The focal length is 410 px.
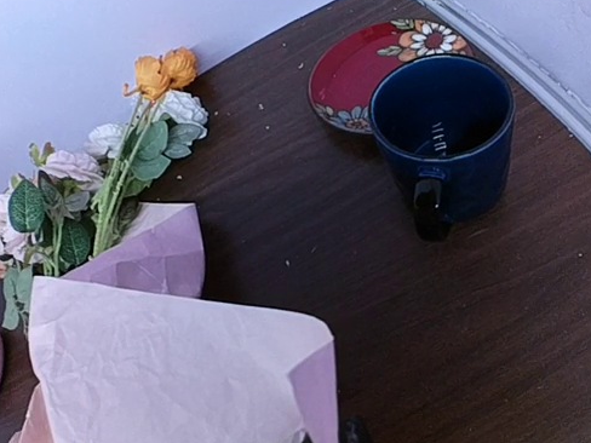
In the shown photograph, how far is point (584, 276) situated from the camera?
21.7 centimetres

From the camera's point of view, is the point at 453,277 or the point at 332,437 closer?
the point at 332,437

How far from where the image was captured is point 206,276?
1.116ft

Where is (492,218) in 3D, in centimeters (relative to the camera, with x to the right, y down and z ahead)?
(13.7, -0.2, 26.4)

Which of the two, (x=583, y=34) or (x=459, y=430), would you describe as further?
(x=583, y=34)

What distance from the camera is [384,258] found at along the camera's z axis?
0.933 ft

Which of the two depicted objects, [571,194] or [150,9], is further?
[150,9]

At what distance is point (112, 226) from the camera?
0.363 metres

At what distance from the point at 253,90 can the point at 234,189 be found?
13.4cm

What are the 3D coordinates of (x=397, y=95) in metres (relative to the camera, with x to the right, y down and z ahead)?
(0.067, -0.084, 0.256)

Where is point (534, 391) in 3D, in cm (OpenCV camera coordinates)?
(14.0, 10.3, 20.1)

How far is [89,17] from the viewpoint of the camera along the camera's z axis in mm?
408

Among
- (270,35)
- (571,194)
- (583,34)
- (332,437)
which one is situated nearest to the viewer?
(332,437)

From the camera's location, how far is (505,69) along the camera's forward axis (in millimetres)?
321

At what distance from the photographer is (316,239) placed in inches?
12.38

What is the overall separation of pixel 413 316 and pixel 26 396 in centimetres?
41.7

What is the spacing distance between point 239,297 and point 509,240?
0.670ft

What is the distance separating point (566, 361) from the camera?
0.200 meters

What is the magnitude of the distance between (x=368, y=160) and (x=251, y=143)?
125 millimetres

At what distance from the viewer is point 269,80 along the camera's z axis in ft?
1.441

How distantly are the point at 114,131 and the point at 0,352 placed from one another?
0.303 metres

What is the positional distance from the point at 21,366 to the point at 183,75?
383 millimetres

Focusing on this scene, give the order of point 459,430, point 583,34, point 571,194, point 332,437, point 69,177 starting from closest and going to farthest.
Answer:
point 332,437, point 459,430, point 571,194, point 583,34, point 69,177
